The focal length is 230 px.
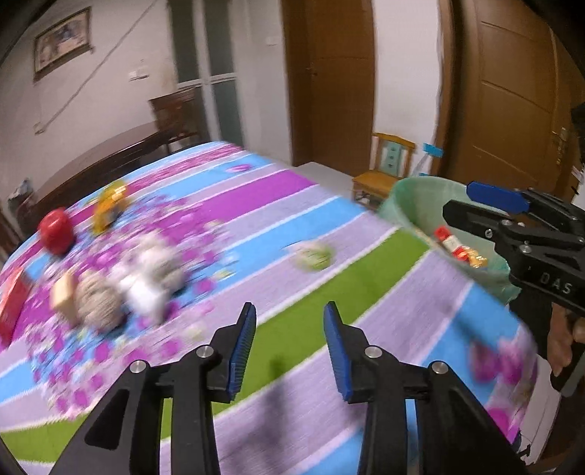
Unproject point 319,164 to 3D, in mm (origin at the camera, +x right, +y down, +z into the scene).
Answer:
(262, -704, 2120)

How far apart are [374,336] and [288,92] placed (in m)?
2.008

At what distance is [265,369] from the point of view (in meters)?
0.128

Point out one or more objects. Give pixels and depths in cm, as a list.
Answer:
- striped tablecloth (253, 204): 28.1 cm
- bin (421, 196): 35.9 cm
- yellow toy (109, 204): 26.4 cm
- plush toy (141, 279): 15.7 cm

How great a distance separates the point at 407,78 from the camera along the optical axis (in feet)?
3.042

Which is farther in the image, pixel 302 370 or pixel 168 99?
pixel 168 99

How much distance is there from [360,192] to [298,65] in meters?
1.266

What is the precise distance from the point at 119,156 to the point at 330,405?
1079 mm

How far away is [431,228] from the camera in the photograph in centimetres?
38.5

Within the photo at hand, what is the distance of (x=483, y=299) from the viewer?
0.157 m

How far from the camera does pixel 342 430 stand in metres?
0.094

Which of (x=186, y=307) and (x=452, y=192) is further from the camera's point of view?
(x=452, y=192)

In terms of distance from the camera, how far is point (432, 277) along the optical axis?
183 mm

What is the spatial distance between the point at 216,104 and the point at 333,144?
1.220m

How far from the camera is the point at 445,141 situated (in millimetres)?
980

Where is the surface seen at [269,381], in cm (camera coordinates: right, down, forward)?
(-1.4, 8.9, 12.1)

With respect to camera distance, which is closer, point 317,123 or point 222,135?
point 317,123

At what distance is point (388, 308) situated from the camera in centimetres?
16.1
